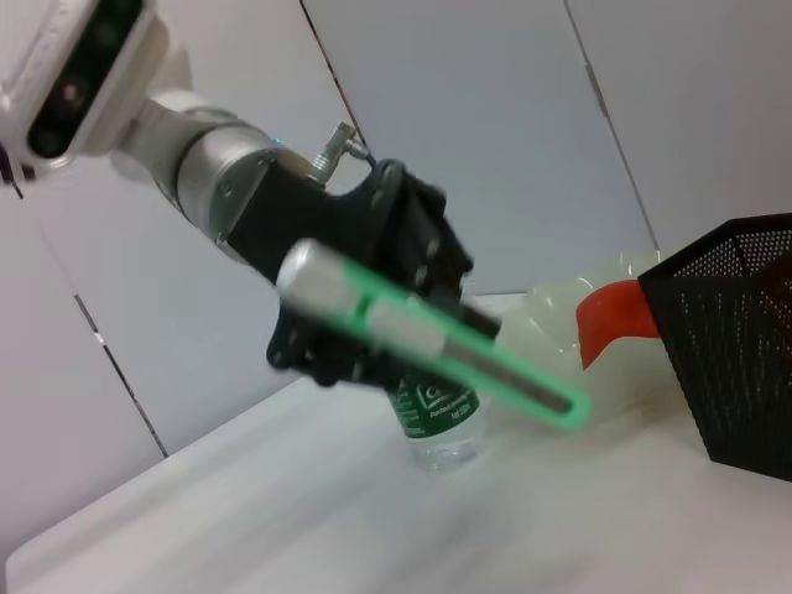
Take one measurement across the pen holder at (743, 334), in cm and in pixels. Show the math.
Actual size ≈ 12.2 cm
Edges: (716, 229), (716, 460)
Apparent size = 460 - 229 = 231 px
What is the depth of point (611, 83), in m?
0.642
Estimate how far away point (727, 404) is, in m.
0.368
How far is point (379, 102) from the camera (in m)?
0.934
